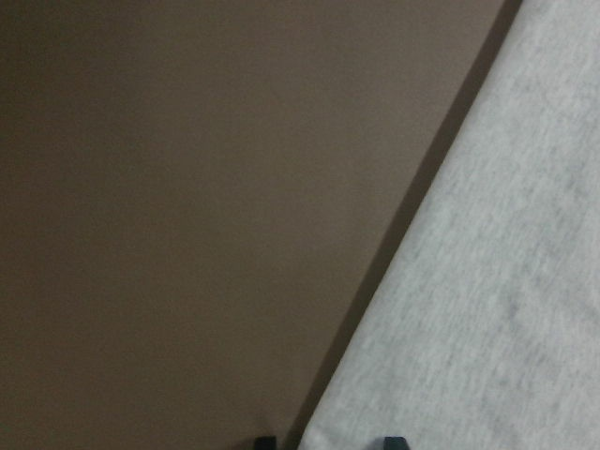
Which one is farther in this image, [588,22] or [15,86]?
[588,22]

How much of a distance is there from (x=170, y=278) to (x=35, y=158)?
0.06 metres

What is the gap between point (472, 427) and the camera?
0.17 m

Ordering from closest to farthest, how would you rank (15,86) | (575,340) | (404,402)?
(15,86) < (404,402) < (575,340)

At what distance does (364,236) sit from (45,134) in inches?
4.44

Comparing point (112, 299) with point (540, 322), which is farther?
point (540, 322)

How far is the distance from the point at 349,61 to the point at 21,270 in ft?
0.44

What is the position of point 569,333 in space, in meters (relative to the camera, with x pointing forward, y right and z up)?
(0.183, 0.113, -0.045)

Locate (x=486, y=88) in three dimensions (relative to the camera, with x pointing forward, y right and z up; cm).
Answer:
(17.8, 7.6, 5.7)

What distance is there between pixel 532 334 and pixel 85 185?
0.18 meters

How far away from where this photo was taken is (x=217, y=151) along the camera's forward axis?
0.496 ft

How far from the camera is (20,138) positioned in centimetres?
13.6

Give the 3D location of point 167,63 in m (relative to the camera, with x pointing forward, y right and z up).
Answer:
(0.148, -0.045, 0.056)

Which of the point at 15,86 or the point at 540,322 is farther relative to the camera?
the point at 540,322

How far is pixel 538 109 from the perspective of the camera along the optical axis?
7.22 inches

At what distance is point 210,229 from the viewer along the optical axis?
0.491ft

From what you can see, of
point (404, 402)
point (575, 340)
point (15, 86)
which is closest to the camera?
point (15, 86)

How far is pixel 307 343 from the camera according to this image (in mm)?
157

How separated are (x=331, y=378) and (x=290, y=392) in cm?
1.6

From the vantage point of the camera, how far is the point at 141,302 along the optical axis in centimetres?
14.4

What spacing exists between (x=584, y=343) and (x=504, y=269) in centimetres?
5.1

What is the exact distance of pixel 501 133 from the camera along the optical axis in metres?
0.18

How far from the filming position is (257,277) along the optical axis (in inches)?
6.02
